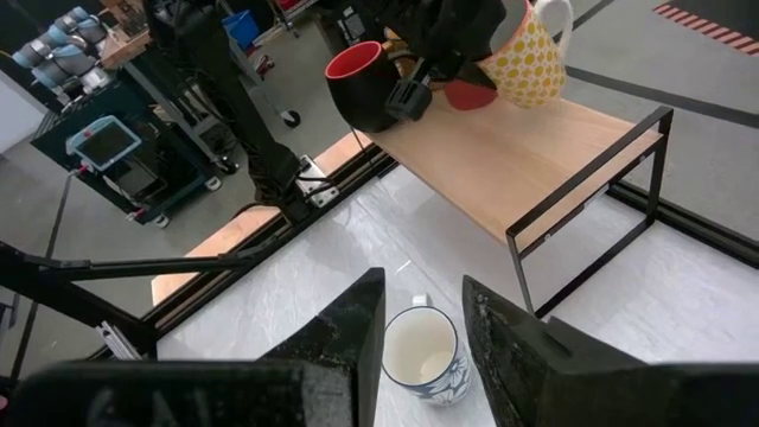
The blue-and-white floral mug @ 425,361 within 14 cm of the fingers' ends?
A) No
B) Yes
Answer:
A
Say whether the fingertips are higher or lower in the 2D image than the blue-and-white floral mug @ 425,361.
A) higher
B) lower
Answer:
A
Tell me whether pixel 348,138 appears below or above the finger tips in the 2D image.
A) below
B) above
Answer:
B
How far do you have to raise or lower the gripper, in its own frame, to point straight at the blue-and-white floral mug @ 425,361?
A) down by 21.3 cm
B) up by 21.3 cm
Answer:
A
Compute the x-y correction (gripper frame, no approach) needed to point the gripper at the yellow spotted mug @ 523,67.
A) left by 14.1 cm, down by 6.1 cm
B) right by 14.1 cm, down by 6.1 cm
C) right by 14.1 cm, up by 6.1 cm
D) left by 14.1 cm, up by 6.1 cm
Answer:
C
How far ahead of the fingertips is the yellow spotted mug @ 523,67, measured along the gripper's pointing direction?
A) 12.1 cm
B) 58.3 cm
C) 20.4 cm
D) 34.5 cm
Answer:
D
